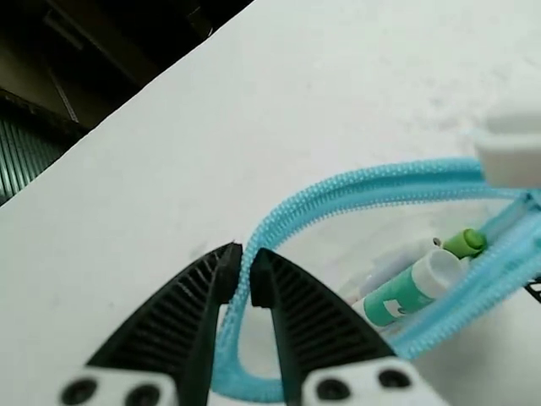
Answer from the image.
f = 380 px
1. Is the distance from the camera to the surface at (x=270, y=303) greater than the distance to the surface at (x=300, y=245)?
Nope.
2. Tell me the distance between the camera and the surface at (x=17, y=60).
1.371 m.
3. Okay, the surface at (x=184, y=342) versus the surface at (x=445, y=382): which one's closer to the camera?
The surface at (x=184, y=342).
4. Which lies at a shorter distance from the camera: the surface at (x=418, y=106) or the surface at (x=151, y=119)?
The surface at (x=418, y=106).
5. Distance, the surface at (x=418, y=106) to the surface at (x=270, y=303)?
0.270 m.
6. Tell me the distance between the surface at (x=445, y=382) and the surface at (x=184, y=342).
0.245 m.
